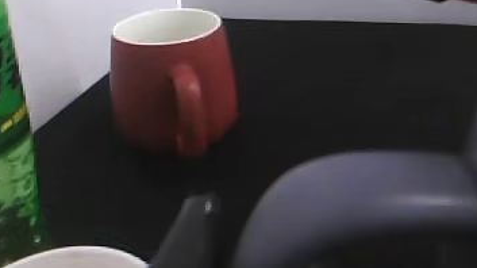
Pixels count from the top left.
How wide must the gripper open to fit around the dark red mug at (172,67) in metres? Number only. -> 0.086
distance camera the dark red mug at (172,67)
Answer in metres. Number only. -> 0.426
